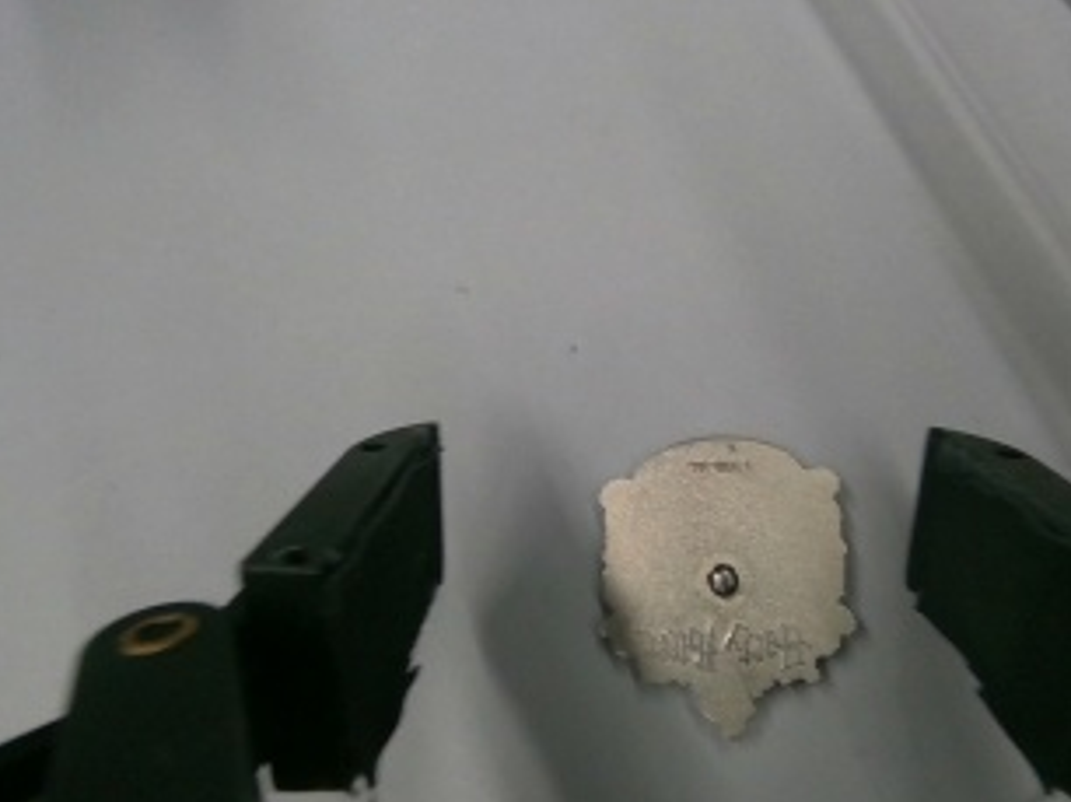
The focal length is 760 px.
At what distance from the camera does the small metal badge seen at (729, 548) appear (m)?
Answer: 0.110m.
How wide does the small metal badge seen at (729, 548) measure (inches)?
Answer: 1.3in.
